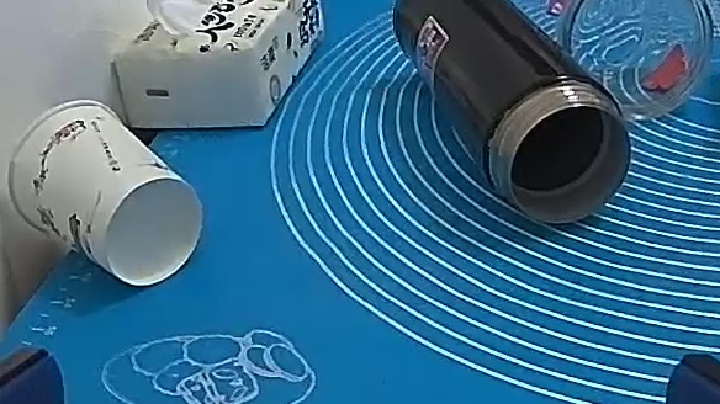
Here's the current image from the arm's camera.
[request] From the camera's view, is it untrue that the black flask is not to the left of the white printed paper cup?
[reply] no
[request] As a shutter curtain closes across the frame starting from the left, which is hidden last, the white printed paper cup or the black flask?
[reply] the black flask
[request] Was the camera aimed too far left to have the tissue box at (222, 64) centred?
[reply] no
